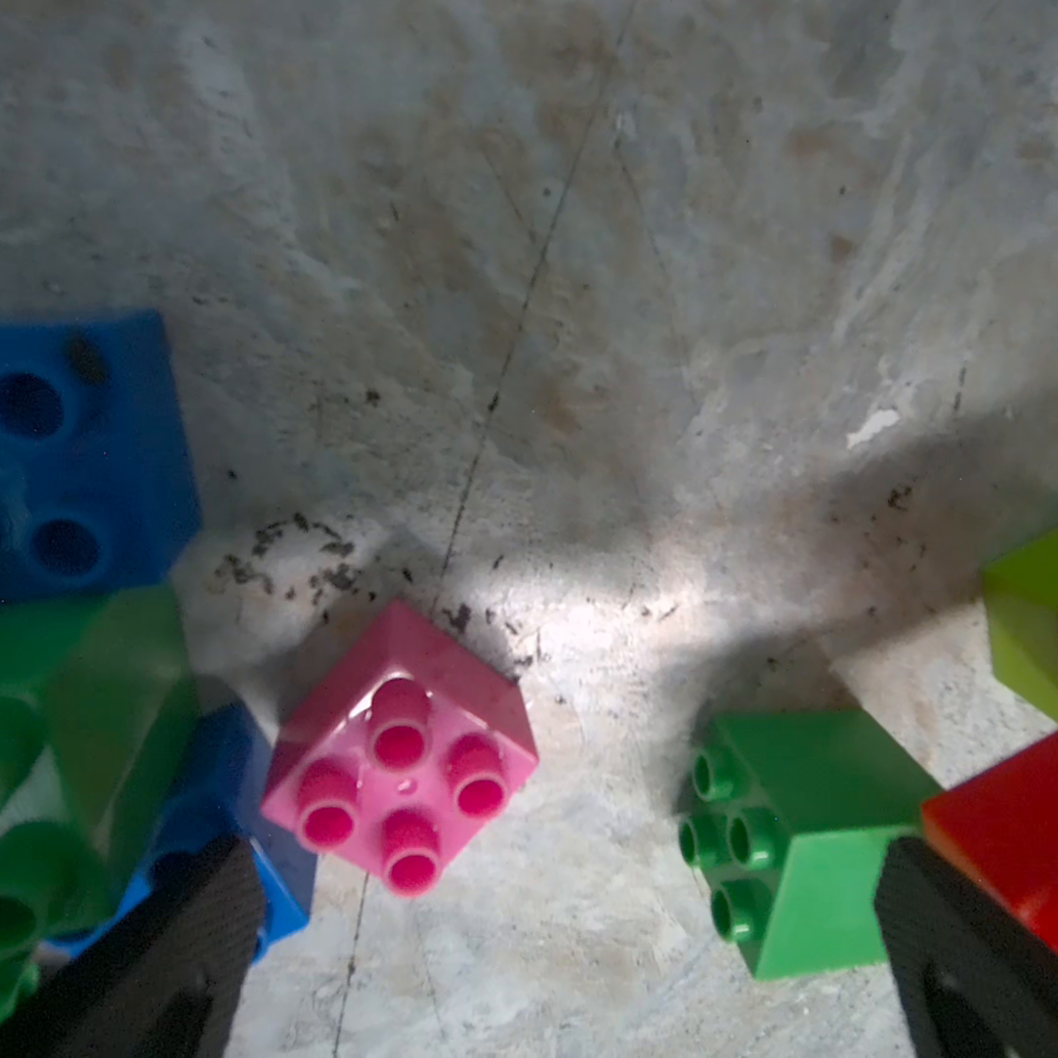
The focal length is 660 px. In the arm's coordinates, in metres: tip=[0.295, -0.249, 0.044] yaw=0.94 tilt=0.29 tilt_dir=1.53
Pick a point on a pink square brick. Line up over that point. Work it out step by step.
Pink square brick: pixel (403, 781)
Where the gripper would land: (539, 755)
Offset right in the image ~ -0.023 m
Offset up in the image ~ 0.001 m
Image right, in the arm's axes = (cos(yaw), sin(yaw)) = (cos(0.94), sin(0.94)) = (0.590, 0.808)
Image up, in the arm's axes = (-sin(yaw), cos(yaw)) = (-0.808, 0.590)
Move = offset right * image right + offset up * image up = -0.023 * (0.590, 0.808) + 0.001 * (-0.808, 0.590) = (-0.014, -0.018) m
New position = tip + move = (0.295, -0.249) + (-0.014, -0.018) = (0.281, -0.267) m
Distance to move = sqrt((-0.014)**2 + (-0.018)**2) = 0.023 m
Lined up to begin with (within 0.02 m)? 0.023 >= 0.02, so no
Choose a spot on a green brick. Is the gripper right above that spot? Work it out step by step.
Green brick: pixel (808, 828)
Where the gripper would land: (539, 755)
Offset right in the image ~ 0.046 m
Offset up in the image ~ -0.014 m
Image right, in the arm's axes = (cos(yaw), sin(yaw)) = (cos(0.94), sin(0.94)) = (0.590, 0.808)
Image up, in the arm's axes = (-sin(yaw), cos(yaw)) = (-0.808, 0.590)
Move = offset right * image right + offset up * image up = 0.046 * (0.590, 0.808) + (-0.014) * (-0.808, 0.590) = (0.038, 0.029) m
New position = tip + move = (0.295, -0.249) + (0.038, 0.029) = (0.333, -0.220) m
Distance to move = sqrt(0.038**2 + 0.029**2) = 0.048 m
Lined up (within 0.02 m)? 0.048 >= 0.02, so no
